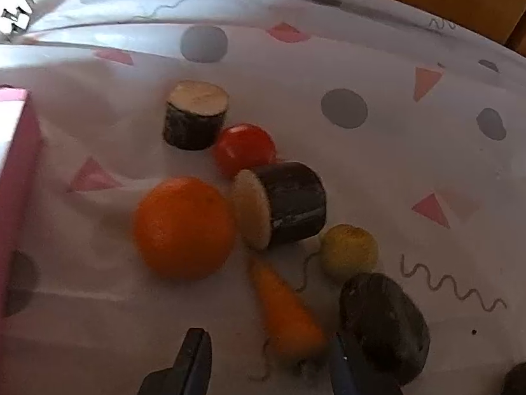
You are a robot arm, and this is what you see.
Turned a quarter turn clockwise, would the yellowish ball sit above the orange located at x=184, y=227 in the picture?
no

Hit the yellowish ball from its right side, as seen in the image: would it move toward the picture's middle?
yes

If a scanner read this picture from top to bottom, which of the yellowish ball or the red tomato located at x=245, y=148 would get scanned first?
the red tomato

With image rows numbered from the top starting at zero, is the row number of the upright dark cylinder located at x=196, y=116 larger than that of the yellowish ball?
no

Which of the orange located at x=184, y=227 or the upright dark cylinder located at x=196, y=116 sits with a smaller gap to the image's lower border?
the orange

